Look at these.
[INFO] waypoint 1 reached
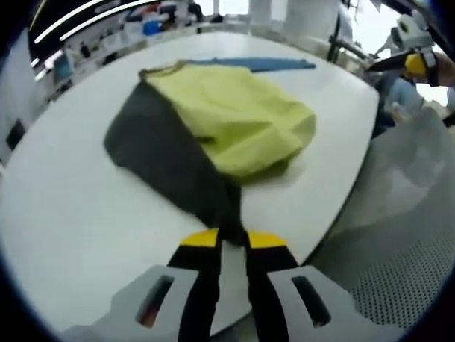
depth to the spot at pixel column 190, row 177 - 15.3 centimeters.
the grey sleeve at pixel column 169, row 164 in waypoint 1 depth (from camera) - 16.3 centimeters.
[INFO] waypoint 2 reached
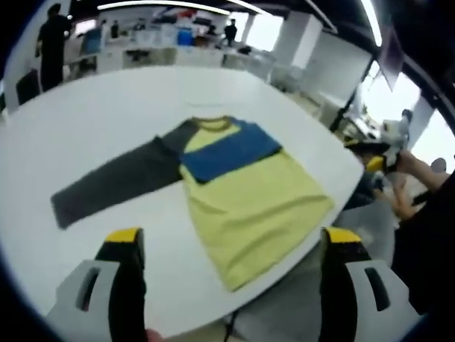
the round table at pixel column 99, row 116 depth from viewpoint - 37.3 centimeters.
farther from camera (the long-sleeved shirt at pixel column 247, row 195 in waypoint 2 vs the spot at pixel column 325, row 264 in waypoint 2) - The long-sleeved shirt at pixel column 247, row 195 in waypoint 2.
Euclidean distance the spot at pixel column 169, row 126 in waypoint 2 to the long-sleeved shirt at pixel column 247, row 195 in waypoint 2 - 28.9 centimeters.
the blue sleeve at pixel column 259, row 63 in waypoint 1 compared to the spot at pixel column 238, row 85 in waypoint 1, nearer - The spot at pixel column 238, row 85 in waypoint 1.
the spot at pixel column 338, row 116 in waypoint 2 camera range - 86.9 centimeters.
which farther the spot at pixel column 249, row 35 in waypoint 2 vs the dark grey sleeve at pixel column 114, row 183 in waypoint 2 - The spot at pixel column 249, row 35 in waypoint 2.
